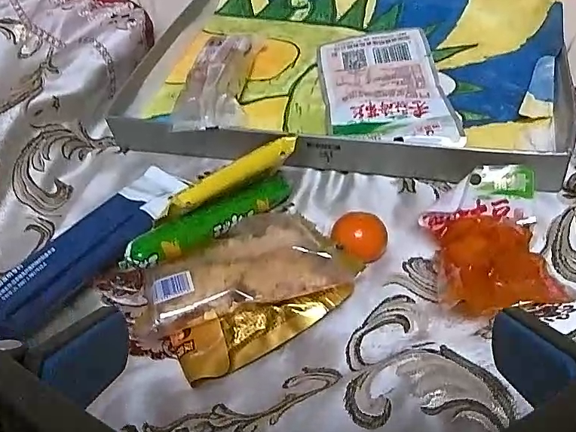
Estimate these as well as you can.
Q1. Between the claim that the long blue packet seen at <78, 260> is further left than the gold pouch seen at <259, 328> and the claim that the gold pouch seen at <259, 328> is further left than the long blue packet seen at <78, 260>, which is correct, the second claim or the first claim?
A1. the first claim

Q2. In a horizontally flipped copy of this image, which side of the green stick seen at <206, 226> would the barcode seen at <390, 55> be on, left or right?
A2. left

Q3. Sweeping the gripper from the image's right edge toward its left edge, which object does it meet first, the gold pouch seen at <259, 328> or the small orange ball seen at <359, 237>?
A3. the small orange ball

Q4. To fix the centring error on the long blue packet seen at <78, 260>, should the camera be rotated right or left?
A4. left

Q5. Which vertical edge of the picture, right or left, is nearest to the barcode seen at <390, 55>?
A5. right

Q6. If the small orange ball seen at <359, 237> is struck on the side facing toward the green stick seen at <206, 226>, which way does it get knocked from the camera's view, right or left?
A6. right

